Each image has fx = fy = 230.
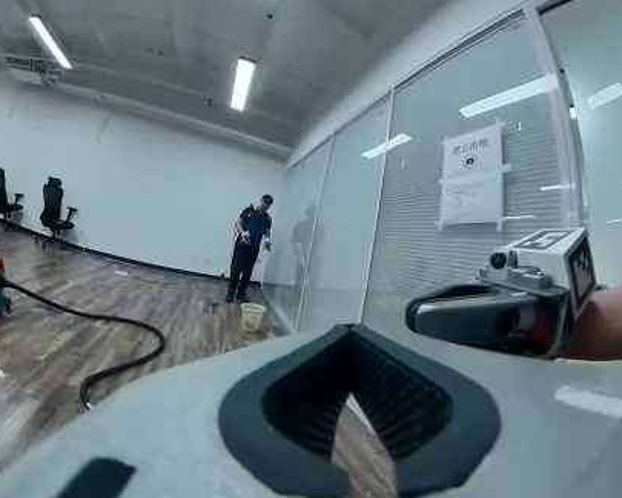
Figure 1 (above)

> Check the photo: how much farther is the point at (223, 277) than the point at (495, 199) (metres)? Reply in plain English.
About 3.57 m.
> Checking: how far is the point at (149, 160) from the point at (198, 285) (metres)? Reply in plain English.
It's about 2.37 m.
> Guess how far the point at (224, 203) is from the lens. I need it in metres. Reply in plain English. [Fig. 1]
4.22 m, roughly.
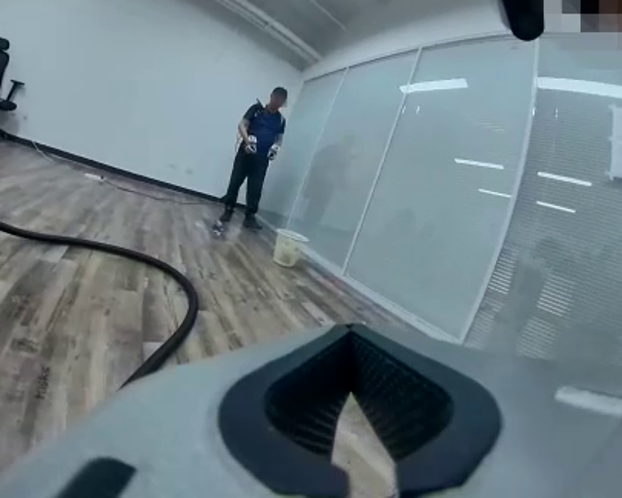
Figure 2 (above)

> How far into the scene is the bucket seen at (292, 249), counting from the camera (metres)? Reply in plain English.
1.83 m.
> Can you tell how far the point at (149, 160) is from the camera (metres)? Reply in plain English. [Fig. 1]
Estimated at 3.65 m.
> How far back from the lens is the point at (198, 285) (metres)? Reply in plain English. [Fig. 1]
Its depth is about 3.70 m.
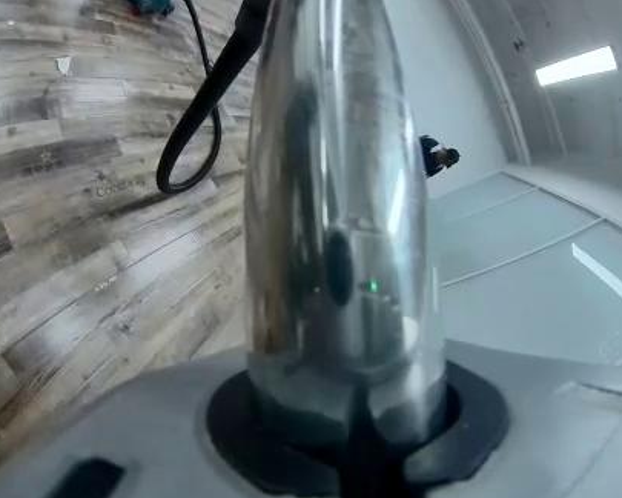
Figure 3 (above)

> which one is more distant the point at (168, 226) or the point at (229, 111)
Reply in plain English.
Farther: the point at (229, 111)
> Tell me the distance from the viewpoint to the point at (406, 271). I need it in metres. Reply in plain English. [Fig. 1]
Roughly 1.19 m from the viewpoint.
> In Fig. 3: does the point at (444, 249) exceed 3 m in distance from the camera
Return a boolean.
false
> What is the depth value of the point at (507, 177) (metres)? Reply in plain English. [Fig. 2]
Around 1.06 m.
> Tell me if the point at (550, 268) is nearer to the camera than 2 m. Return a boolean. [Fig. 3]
true
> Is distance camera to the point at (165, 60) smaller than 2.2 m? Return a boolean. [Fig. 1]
false
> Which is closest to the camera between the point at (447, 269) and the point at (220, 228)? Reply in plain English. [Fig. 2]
That would be the point at (447, 269).
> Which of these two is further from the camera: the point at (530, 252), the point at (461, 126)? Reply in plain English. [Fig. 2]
Farther: the point at (461, 126)
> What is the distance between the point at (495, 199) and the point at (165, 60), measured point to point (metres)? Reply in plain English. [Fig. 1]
Roughly 5.09 m in a straight line.
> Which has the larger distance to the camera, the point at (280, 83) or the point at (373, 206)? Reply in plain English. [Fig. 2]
Looks like the point at (280, 83).
